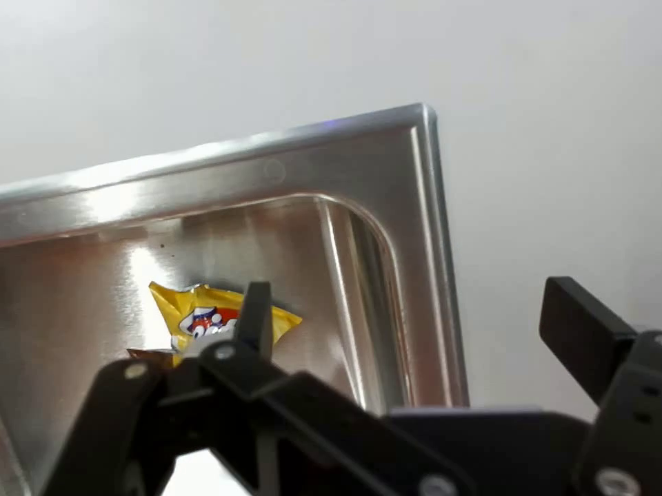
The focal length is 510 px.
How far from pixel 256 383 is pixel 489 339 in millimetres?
231

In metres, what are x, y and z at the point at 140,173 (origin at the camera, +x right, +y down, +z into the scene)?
(-0.085, -0.033, 0.223)

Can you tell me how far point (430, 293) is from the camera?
0.846 ft

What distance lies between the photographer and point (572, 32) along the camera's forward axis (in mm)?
254

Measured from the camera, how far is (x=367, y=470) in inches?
2.86

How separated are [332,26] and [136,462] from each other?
230 mm

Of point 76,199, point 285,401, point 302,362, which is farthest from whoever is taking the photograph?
point 302,362

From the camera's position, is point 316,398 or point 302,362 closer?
point 316,398

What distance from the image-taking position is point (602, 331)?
0.425ft

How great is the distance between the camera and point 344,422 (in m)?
0.09

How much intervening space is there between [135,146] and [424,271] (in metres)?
0.17

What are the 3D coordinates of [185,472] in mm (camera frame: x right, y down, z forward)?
(-112, 172, 383)

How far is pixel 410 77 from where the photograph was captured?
0.26 meters

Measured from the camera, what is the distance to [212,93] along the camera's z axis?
10.64 inches

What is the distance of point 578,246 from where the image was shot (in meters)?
0.28

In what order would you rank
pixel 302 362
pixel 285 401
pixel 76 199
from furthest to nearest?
pixel 302 362 → pixel 76 199 → pixel 285 401

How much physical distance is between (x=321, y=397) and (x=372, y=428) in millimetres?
12

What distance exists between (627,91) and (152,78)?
24.6 centimetres

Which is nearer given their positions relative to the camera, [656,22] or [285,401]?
[285,401]

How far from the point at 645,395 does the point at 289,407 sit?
6.4cm

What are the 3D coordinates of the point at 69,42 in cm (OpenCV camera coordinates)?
(-14.0, -11.0, 26.7)

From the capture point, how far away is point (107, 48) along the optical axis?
266 mm

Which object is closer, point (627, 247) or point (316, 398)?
point (316, 398)
